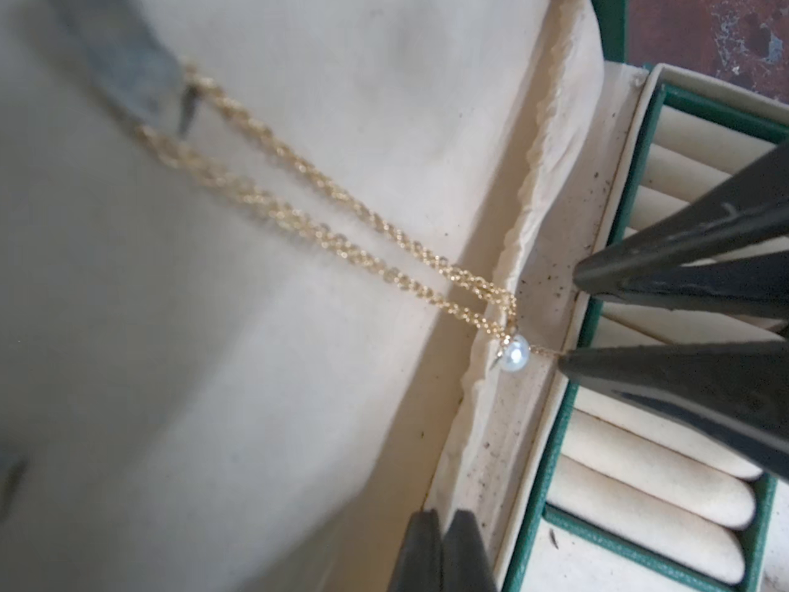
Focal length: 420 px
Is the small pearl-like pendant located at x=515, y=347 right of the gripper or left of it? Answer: Right.
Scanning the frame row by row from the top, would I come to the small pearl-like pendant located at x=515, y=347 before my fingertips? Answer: Yes.
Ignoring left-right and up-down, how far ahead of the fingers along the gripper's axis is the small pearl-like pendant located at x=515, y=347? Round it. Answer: 4 cm.
